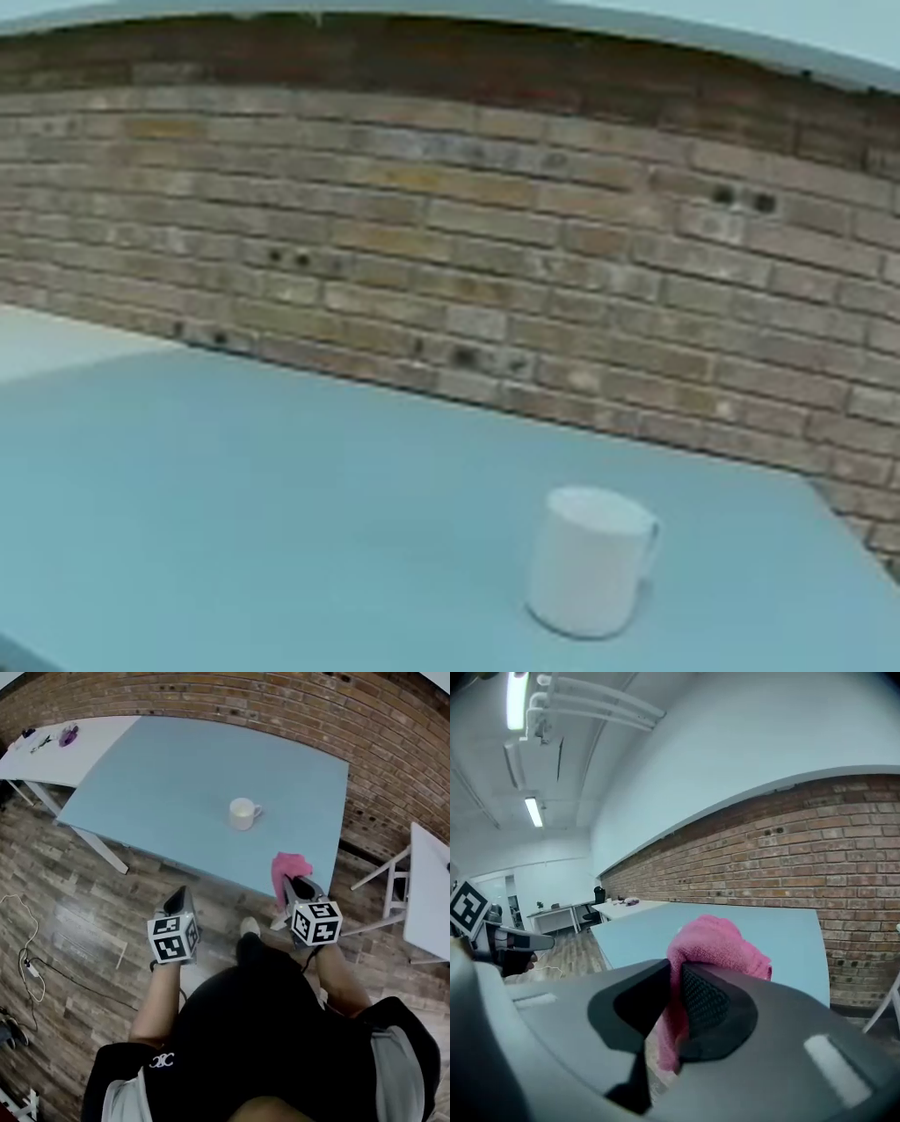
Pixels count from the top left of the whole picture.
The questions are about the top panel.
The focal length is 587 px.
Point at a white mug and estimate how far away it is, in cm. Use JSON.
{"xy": [589, 561], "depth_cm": 38.2}
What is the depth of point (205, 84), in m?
0.976
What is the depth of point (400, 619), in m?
0.382
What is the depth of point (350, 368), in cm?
101.1
